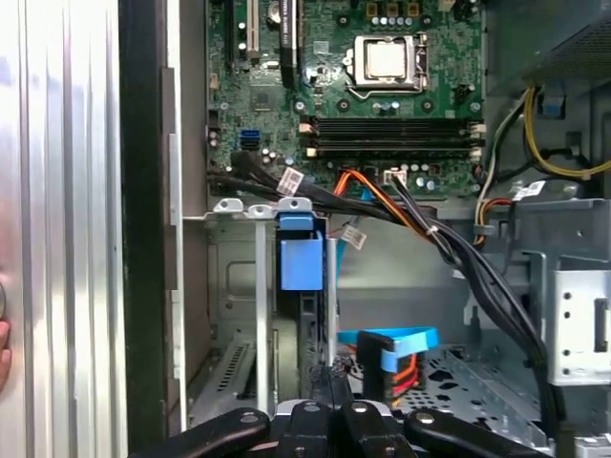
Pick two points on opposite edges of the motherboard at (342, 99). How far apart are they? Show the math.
True size ~ 24.3 cm
Edges: (209, 99), (482, 99)
Apparent size = 482 - 209 = 273 px
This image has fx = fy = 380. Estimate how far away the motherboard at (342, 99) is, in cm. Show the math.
Distance = focal length * true size / apparent size = 380 * 24.3 / 273 = 33.8 cm
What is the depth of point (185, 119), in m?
0.262
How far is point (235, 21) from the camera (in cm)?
32.5
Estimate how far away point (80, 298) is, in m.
0.352
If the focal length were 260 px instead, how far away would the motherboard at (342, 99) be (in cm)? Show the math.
Distance = focal length * true size / apparent size = 260 * 24.3 / 273 = 23.1 cm
